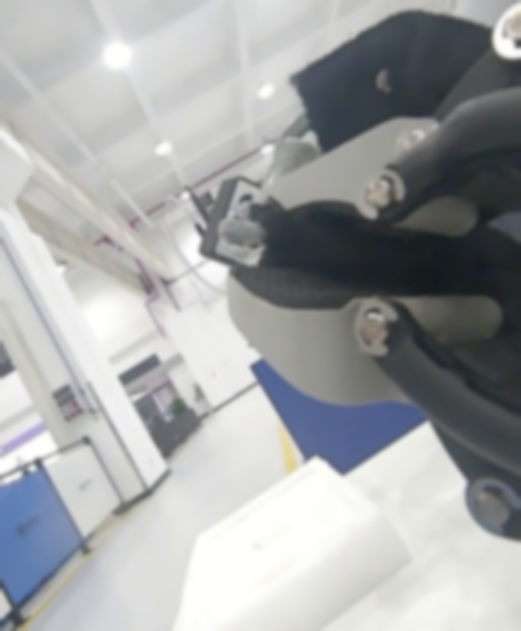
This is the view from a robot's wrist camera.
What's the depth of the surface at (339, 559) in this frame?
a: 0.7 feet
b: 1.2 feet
b
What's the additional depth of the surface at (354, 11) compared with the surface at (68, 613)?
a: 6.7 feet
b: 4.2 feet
a
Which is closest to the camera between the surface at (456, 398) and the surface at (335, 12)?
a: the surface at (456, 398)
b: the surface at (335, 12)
a
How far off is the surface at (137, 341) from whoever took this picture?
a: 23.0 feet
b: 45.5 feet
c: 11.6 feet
a
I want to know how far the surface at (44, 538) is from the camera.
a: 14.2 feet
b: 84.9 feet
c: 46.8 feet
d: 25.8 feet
a
